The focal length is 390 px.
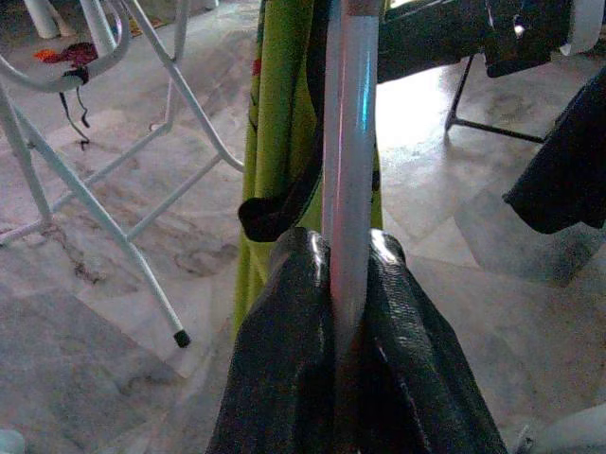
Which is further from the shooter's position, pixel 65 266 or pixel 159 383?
pixel 65 266

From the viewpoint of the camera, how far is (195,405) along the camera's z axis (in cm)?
72.9

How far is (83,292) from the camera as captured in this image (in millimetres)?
882

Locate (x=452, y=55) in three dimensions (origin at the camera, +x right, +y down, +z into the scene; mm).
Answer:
(88, -103, 229)

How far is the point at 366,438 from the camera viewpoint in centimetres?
6.3

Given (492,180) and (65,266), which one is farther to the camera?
(492,180)

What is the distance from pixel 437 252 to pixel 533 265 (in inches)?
9.19

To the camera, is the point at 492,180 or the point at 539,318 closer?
the point at 539,318

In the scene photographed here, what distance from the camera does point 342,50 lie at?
6.9cm

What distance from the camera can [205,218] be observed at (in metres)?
1.024

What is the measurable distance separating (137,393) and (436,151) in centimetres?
104.6

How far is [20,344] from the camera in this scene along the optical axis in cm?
80.5

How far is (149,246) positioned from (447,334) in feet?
3.267

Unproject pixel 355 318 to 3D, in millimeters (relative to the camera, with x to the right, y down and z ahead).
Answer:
(8, 15, 64)

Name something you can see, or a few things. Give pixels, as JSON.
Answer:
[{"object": "pale hanger bar", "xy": [347, 161]}]

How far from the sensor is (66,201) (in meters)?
0.899

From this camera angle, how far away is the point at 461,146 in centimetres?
123.6

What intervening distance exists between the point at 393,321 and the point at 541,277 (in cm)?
102.8
